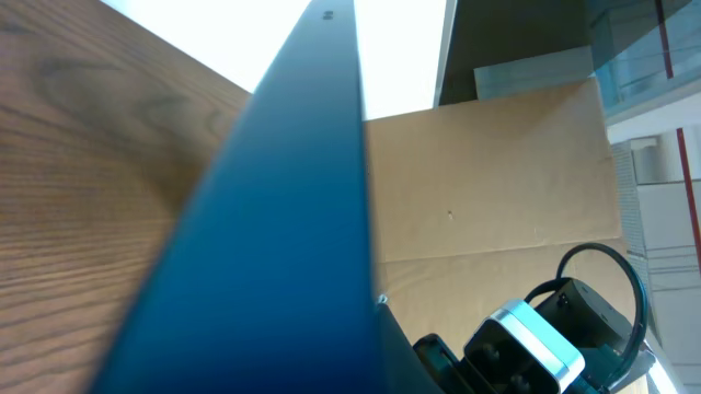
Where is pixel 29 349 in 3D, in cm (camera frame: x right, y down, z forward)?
(-23.1, 10.9, 25.1)

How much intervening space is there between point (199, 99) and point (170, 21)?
11.7cm

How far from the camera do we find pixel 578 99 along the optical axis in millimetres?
873

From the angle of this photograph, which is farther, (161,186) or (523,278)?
(523,278)

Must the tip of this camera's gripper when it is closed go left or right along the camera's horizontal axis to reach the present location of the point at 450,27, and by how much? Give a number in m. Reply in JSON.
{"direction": "right", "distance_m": 0.152}

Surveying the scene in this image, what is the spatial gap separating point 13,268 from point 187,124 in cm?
26.6

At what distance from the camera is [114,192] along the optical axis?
34.1cm

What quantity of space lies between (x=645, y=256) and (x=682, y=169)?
70.3 centimetres

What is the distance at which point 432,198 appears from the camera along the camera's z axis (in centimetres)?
96.7

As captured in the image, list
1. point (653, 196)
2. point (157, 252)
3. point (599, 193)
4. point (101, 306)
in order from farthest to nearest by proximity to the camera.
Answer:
point (653, 196) → point (599, 193) → point (157, 252) → point (101, 306)

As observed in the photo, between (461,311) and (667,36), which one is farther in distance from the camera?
(667,36)

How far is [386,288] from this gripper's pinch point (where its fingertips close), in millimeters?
951

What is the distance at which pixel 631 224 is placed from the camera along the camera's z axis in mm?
2728

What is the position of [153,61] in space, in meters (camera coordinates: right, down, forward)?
(-0.238, -0.162, 0.420)

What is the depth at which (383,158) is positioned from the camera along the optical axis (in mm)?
1001

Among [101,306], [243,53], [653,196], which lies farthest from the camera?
[653,196]

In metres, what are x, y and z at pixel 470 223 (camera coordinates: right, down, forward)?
(0.309, 0.070, 0.940)

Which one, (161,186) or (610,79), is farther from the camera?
(610,79)

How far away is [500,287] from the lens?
0.93 metres

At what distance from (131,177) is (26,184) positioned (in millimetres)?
103

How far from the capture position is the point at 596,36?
8.651 ft

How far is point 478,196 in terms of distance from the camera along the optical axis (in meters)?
0.93

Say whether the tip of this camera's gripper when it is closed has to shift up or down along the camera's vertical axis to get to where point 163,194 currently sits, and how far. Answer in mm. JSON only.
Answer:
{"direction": "up", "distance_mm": 37}

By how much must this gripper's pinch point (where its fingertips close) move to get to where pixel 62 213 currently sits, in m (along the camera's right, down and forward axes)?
(-0.237, -0.020, 0.192)

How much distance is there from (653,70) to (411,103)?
2537 mm

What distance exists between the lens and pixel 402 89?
79.2 cm

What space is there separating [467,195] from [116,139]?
799mm
